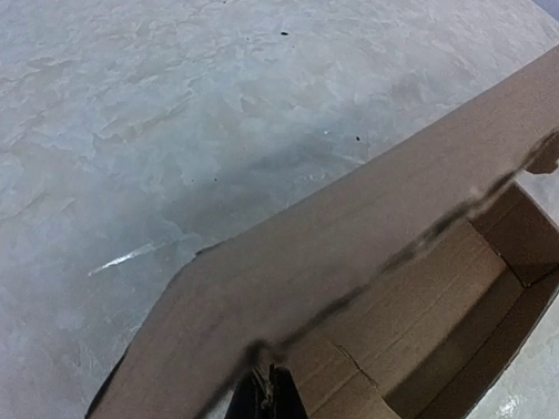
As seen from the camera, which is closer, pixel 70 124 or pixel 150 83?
pixel 70 124

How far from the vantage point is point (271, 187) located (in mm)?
245

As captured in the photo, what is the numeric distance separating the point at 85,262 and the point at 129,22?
0.233 meters

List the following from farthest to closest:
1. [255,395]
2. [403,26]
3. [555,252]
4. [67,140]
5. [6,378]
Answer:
[403,26], [67,140], [555,252], [6,378], [255,395]

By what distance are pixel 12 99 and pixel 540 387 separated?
0.440 m

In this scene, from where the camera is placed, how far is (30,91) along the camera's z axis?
26.4 centimetres

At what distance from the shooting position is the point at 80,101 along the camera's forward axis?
26.4cm

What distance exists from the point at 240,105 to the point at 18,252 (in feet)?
0.599

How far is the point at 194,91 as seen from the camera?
0.279 meters

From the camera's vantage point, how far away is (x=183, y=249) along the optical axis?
0.218 metres

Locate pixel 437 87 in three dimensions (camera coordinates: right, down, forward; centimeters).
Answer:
(14.1, -10.6, 31.6)

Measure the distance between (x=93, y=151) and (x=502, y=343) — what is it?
0.280m

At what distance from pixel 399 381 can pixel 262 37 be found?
28.6 centimetres

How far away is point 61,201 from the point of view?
223 mm

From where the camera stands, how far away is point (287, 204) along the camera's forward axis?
241 millimetres

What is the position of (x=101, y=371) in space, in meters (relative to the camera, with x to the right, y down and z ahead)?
(-0.092, 0.086, 0.179)

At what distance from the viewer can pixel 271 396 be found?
8.1cm

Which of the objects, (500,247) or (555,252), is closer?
(555,252)

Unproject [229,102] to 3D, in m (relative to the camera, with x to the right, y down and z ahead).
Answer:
(-0.037, -0.078, 0.277)

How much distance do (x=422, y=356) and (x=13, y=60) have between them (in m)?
0.395

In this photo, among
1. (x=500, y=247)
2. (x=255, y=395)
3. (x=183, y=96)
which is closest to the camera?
(x=255, y=395)

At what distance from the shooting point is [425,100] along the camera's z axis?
0.304 meters
